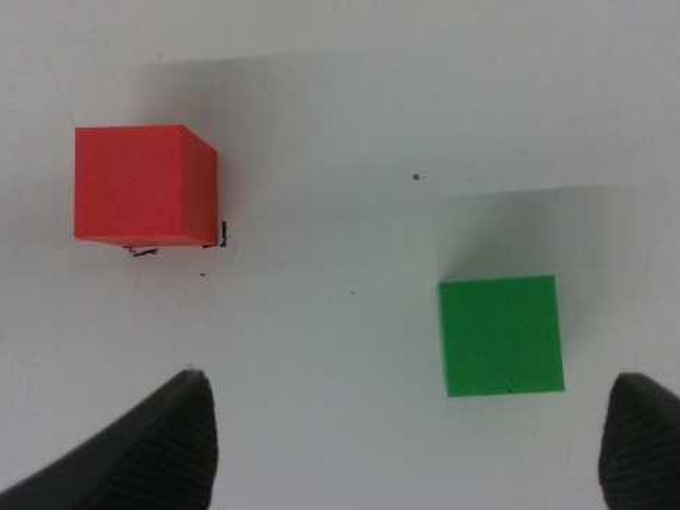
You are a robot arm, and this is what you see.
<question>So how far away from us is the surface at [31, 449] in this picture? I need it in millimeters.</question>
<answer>roughly 346 millimeters</answer>
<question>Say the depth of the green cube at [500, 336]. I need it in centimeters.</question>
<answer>roughly 26.8 centimeters</answer>
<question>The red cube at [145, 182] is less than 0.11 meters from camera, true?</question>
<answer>no</answer>
